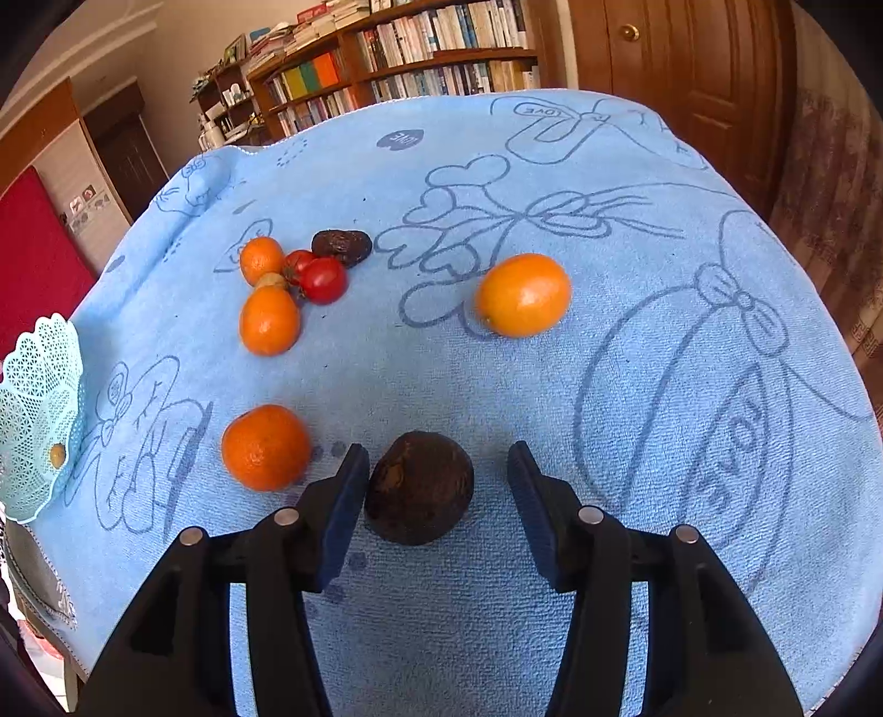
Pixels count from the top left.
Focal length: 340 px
The wrinkly dark date and the light blue cartoon-print towel: which one is nearer to the camera?
The light blue cartoon-print towel.

Quick one: depth of the dark brown round fruit?
9.9 cm.

Any idea how wide the dark brown round fruit is?
3.4 cm.

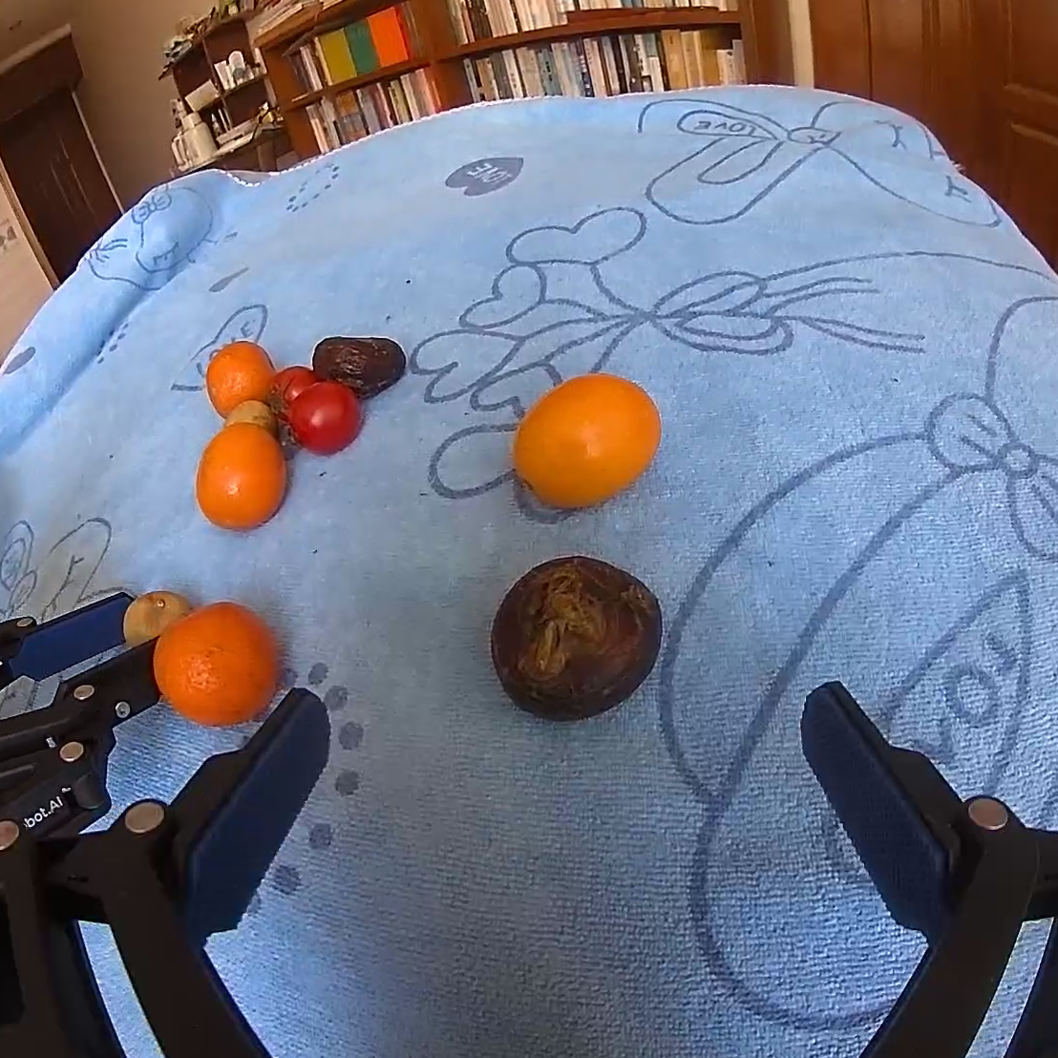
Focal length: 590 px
The smooth orange and the dark brown wrinkled round fruit: which one is nearer to the camera?
The dark brown wrinkled round fruit.

Any idea how wide the dark brown wrinkled round fruit is?
3.9 cm.

